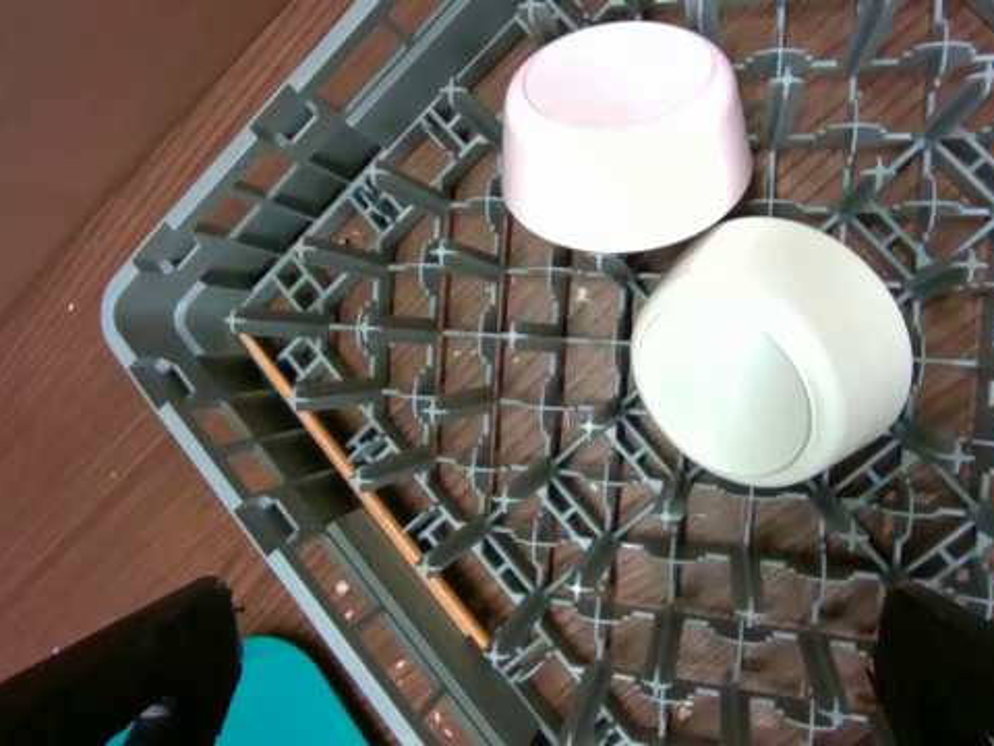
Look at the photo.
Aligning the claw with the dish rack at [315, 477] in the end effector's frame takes 141mm to the left and 147mm down.
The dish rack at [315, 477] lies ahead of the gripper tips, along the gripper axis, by 256mm.
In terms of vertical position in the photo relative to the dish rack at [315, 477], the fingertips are further down.
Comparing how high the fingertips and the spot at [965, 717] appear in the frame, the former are higher.
